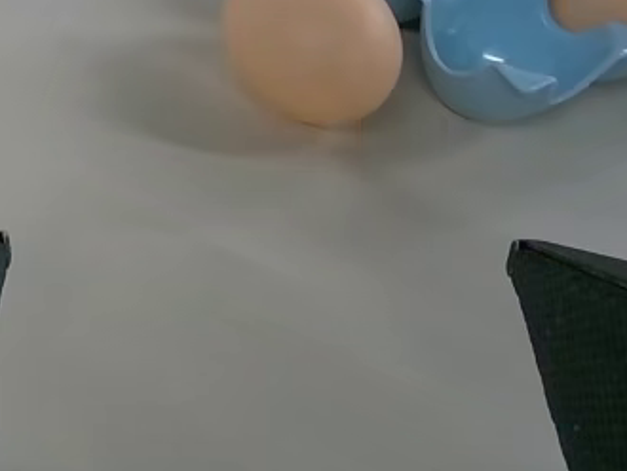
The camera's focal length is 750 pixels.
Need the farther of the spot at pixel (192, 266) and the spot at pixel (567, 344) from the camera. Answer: The spot at pixel (192, 266)
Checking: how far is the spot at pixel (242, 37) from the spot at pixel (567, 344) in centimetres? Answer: 11.6 centimetres
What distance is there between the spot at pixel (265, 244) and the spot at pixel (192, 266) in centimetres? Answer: 1.9 centimetres
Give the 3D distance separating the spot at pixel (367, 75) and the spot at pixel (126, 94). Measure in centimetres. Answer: 6.1 centimetres
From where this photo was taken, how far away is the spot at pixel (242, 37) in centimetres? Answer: 18.0 centimetres
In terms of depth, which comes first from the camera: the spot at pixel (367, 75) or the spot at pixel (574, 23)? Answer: The spot at pixel (367, 75)
